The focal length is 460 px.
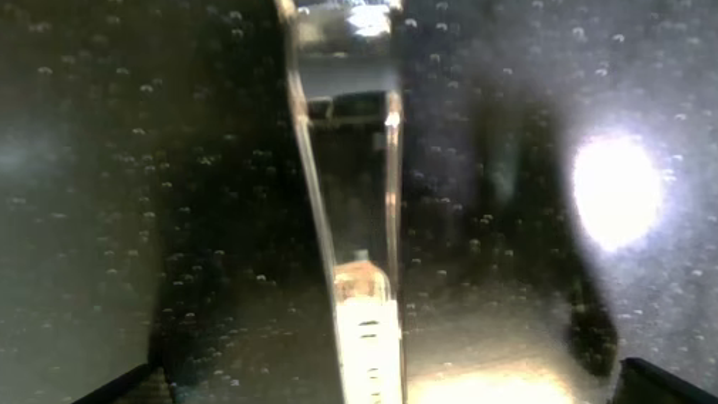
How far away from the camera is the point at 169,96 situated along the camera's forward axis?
8.1 cm

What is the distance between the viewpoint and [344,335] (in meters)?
0.096

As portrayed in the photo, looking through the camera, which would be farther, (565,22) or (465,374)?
(465,374)

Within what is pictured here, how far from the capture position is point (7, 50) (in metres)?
0.080

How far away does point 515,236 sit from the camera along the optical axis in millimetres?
88

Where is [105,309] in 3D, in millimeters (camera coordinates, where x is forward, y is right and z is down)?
(96, -52, 22)

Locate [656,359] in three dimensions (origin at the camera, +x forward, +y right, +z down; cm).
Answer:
(9.6, 6.6, 3.5)

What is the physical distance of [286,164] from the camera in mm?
85

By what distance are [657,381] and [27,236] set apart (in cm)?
12.3

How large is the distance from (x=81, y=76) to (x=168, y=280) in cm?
4.0

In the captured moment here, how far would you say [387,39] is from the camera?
0.254 ft

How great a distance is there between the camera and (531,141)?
0.083 m

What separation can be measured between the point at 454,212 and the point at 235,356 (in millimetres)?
56

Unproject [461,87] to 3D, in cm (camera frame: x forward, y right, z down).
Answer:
(8.1, 1.8, -2.0)

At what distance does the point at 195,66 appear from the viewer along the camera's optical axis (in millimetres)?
80

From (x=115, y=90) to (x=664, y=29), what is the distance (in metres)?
0.094

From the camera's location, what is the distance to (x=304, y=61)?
0.078 meters

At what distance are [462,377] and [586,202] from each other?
46mm

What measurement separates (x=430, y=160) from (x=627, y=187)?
38 mm
